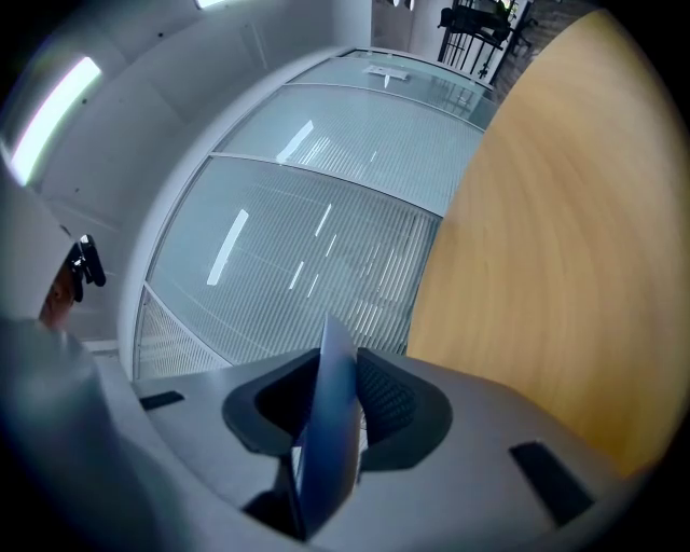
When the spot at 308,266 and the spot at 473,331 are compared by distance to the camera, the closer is the spot at 473,331.
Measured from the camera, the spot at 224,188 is 83.4cm away.
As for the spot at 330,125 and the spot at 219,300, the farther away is the spot at 330,125.
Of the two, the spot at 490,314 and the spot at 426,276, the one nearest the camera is the spot at 490,314.
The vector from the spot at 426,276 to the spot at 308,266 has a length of 50.4cm.
